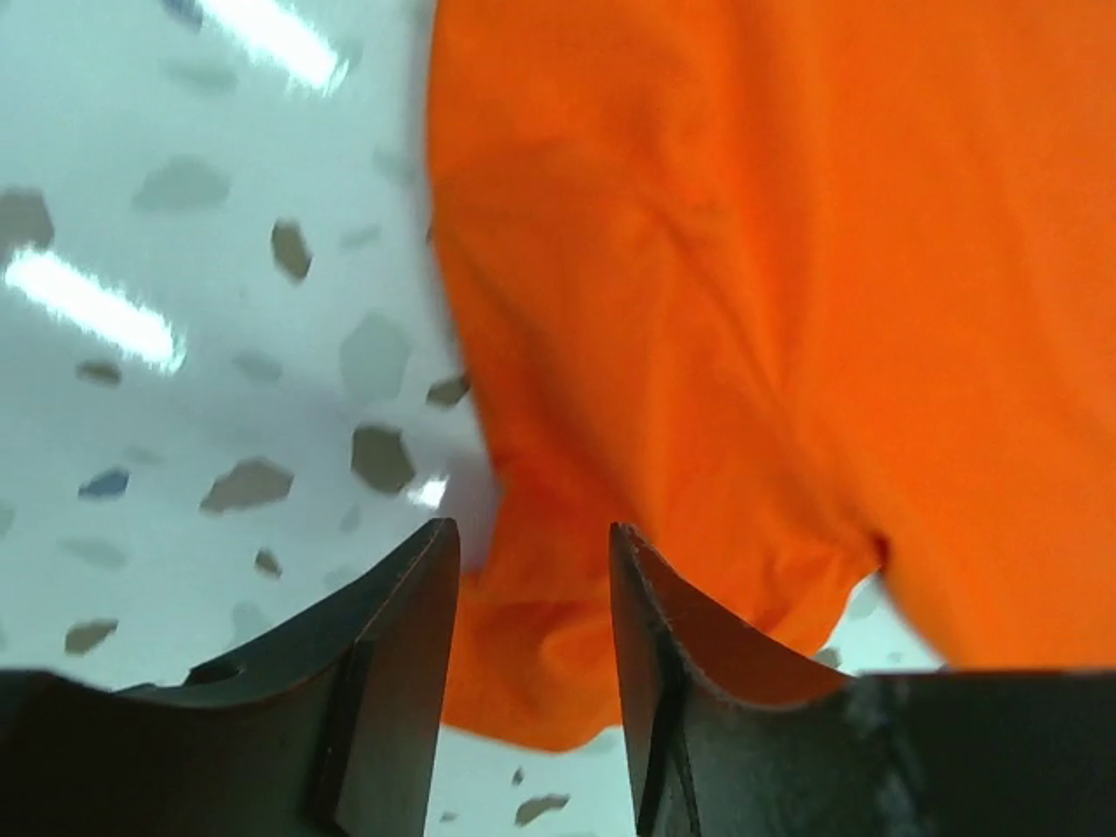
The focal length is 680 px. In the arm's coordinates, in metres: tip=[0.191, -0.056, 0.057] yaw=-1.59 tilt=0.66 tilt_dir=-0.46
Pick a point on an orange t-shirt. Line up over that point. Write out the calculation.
Orange t-shirt: at (776, 253)
Spot straight below the gripper: (482, 468)
Offset right in the picture ≈ 0.088 m
Offset up in the picture ≈ 0.060 m
Picture right, in the arm's axes = (cos(yaw), sin(yaw)) = (cos(-1.59), sin(-1.59)) = (-0.019, -1.000)
Picture up, in the arm's axes = (-sin(yaw), cos(yaw)) = (1.000, -0.019)
Move = offset right × picture right + offset up × picture up = 0.088 × (-0.019, -1.000) + 0.060 × (1.000, -0.019) = (0.058, -0.089) m
Goal = tip + move = (0.191, -0.056) + (0.058, -0.089) = (0.249, -0.145) m
Length of the move = √(0.058² + (-0.089)²) = 0.106 m
Already lined up (within 0.02 m)? 0.106 ≥ 0.02, so no
